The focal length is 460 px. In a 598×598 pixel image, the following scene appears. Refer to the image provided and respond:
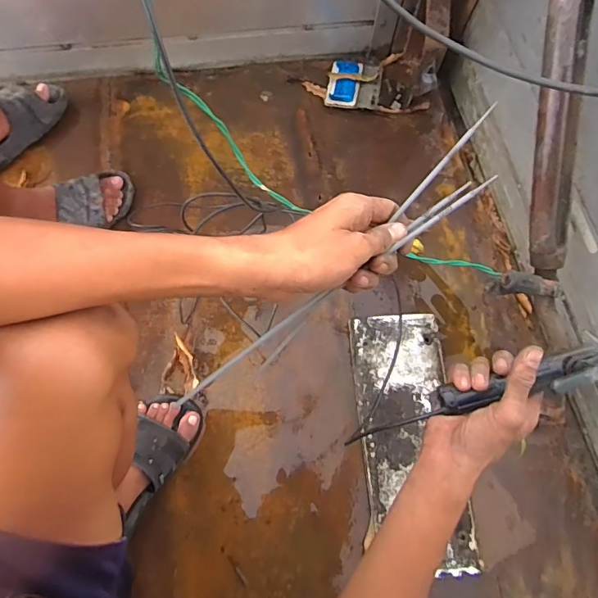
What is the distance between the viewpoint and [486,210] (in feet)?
2.925

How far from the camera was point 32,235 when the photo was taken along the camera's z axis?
0.278 meters

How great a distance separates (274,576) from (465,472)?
0.409 m

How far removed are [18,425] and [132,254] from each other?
0.449 ft

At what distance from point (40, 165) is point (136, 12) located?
1.176ft

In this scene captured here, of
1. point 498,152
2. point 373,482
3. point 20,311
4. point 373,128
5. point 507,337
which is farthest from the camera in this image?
point 373,128

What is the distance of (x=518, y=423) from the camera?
0.367m

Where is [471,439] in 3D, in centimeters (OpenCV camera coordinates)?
(14.5, 11.8, 38.3)

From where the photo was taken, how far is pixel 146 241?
0.952 ft

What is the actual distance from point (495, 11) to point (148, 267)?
0.885 m

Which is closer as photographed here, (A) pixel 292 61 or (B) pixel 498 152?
(B) pixel 498 152

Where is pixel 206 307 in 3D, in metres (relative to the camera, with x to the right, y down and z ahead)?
(-0.159, 0.015, 0.789)

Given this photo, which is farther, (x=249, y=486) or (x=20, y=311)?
(x=249, y=486)

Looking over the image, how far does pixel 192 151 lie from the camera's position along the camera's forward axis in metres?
0.936

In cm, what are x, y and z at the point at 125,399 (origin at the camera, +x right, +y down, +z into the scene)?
(-14.2, 8.2, 37.4)

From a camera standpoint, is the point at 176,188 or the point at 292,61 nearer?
the point at 176,188

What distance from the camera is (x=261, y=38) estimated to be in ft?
3.169

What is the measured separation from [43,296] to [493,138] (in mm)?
861

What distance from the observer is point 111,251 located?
0.286 metres

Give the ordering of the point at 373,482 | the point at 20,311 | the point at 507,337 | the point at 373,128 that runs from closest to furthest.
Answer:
the point at 20,311 → the point at 373,482 → the point at 507,337 → the point at 373,128

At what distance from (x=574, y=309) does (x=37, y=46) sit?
3.610ft

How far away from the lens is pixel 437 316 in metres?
0.811

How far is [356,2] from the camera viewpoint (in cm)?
92.1
